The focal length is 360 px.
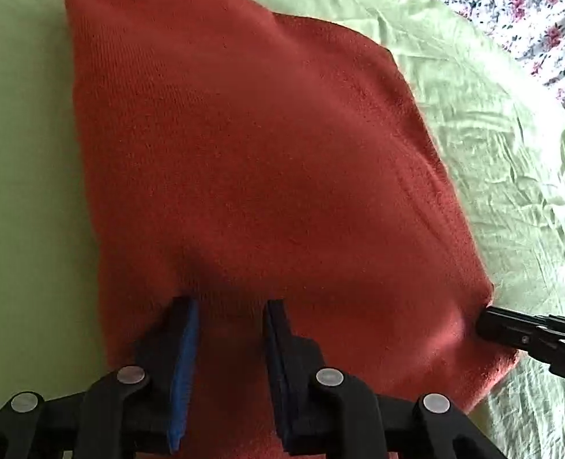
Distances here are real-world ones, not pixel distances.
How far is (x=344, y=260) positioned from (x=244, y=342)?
59 mm

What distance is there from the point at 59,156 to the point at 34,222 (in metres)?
0.035

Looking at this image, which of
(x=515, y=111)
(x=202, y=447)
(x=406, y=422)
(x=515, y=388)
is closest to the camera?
(x=406, y=422)

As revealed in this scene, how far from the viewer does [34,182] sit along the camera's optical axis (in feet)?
0.424

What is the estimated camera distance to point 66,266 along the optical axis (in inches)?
4.95

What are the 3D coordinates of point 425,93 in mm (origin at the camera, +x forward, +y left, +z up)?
(354, -163, 147)

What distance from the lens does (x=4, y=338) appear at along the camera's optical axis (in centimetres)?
10.2

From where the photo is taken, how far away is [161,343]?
3.33 inches

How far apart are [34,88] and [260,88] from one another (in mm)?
120

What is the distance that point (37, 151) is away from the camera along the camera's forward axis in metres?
0.134

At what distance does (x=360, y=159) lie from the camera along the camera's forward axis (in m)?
0.180

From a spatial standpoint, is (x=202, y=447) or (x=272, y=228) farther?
(x=272, y=228)

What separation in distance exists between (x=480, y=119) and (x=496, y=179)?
89mm

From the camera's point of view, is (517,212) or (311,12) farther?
(517,212)

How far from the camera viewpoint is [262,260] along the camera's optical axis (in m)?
0.132

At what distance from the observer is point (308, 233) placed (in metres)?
0.148

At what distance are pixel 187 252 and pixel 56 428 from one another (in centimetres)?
7.3

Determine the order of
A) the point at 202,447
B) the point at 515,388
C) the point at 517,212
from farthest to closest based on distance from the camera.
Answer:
the point at 517,212
the point at 515,388
the point at 202,447

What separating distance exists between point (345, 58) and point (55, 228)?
21.2 centimetres

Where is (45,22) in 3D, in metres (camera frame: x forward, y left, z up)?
(0.156, 0.142, 0.129)

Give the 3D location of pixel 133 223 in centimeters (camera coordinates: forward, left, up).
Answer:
(11.2, 4.9, 0.2)

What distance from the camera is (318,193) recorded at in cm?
15.6

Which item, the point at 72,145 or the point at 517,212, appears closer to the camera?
the point at 72,145
